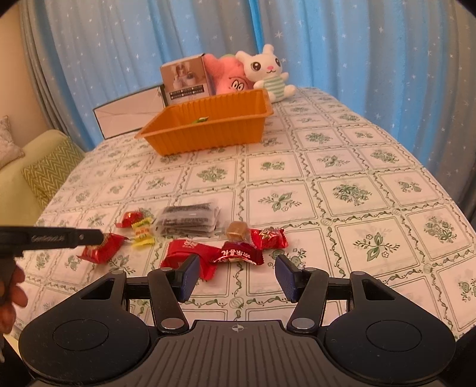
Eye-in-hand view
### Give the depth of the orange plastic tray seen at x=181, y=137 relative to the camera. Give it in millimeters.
It's roughly 411 millimeters from the lens.

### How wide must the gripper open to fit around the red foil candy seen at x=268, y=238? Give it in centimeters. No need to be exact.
Around 2 centimeters across.

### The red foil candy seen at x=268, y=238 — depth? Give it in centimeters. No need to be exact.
That's 22 centimeters.

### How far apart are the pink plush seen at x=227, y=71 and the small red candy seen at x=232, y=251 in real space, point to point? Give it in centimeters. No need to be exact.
Somewhere around 59 centimeters.

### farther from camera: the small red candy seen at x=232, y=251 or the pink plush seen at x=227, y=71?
It would be the pink plush.

